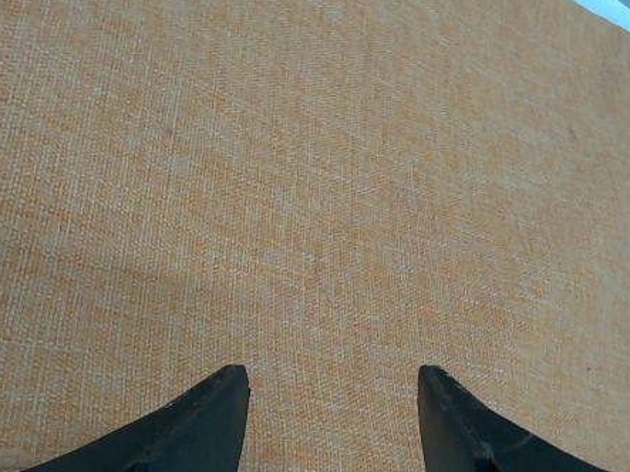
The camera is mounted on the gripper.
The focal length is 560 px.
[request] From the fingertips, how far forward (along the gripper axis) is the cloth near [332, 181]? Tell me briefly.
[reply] The along-axis distance from the fingertips to the cloth near [332, 181] works out to 14.1 cm.
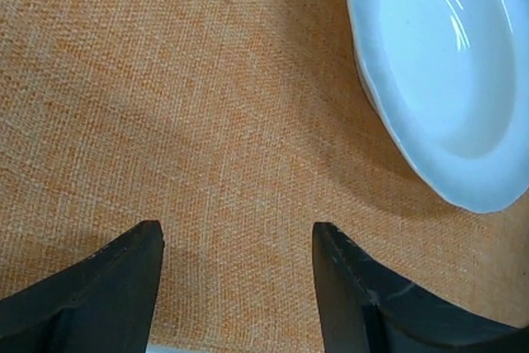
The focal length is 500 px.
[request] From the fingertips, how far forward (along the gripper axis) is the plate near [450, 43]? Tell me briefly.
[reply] The along-axis distance from the fingertips to the plate near [450, 43] works out to 17.0 cm.
